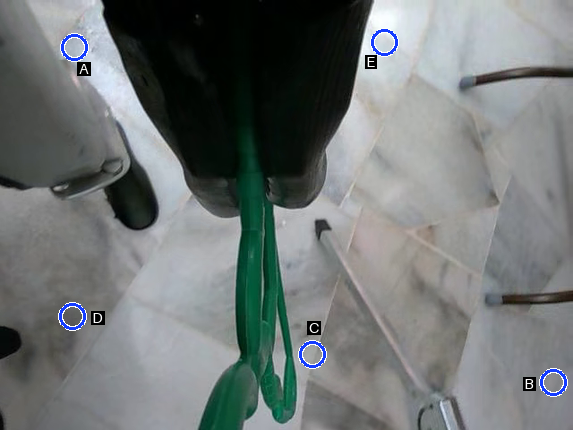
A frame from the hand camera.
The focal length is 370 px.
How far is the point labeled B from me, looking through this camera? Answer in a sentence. The point labeled B lies at roughly 80.1 cm from the camera.
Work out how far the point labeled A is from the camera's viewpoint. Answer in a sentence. By my estimate, the point labeled A is 58.0 cm from the camera.
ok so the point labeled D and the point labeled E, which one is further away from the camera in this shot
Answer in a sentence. In this photo, of the point labeled D and the point labeled E, the more distant one is the point labeled E.
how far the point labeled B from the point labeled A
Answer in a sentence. The straight-line distance between the point labeled B and the point labeled A is 115.2 cm.
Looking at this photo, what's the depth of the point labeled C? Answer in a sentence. The point labeled C is at a depth of 64.5 cm.
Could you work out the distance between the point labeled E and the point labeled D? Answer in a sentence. A string stretched from the point labeled E to the point labeled D would measure 73.9 cm.
